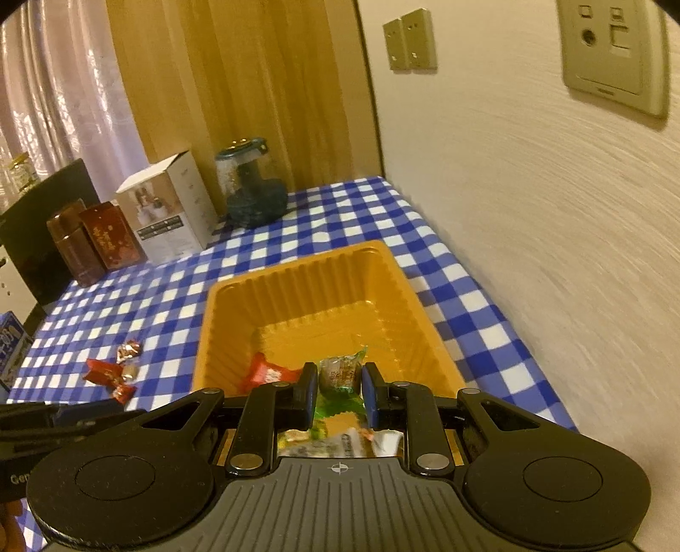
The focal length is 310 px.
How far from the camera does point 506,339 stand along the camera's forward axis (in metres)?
0.30

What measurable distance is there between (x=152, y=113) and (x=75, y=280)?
0.48 meters

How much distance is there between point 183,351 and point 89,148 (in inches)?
61.94

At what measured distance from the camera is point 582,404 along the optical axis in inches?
8.06

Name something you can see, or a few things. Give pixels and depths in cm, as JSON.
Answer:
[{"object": "green-wrapped candy", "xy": [338, 373], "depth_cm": 13.2}, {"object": "tray", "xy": [306, 272], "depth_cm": 36.8}]

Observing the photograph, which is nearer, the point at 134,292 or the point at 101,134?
the point at 134,292

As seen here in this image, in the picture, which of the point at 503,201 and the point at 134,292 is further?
the point at 134,292

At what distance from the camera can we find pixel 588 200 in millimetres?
164

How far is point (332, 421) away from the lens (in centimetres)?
27.4

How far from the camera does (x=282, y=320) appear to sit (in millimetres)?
387

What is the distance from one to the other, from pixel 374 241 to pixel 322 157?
0.38m

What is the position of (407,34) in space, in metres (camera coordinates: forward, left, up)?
(0.321, -0.096, 0.358)

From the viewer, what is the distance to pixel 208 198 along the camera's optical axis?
0.64 meters

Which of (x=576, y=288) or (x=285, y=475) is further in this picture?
(x=576, y=288)

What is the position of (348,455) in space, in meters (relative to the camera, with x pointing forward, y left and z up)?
(0.224, -0.008, -0.125)

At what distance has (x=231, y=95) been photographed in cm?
52.8

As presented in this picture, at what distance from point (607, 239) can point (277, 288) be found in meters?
0.33

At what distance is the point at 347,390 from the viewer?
0.424ft
